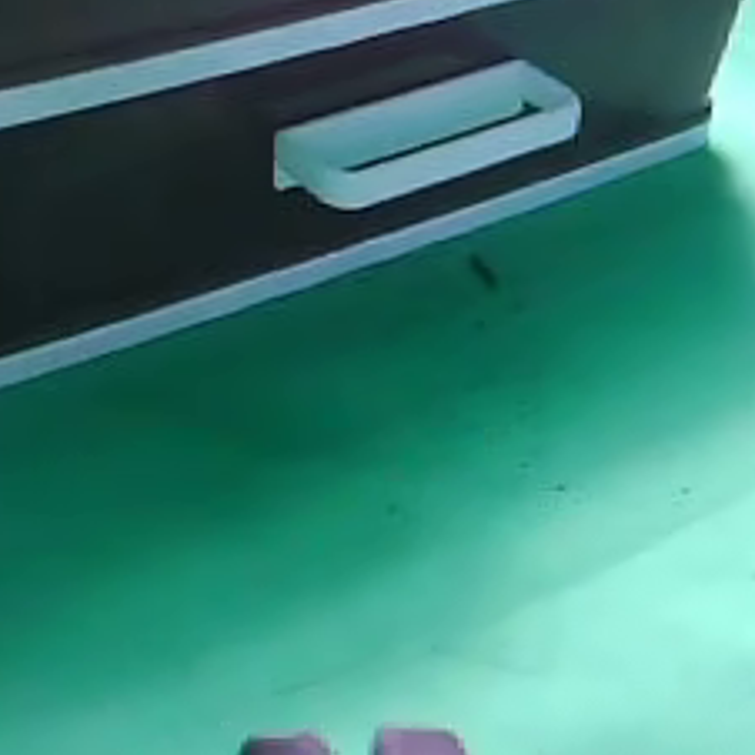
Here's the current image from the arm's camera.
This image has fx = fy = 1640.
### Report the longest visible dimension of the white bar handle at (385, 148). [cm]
about 10.3 centimeters

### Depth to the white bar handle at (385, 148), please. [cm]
about 50.4 centimeters

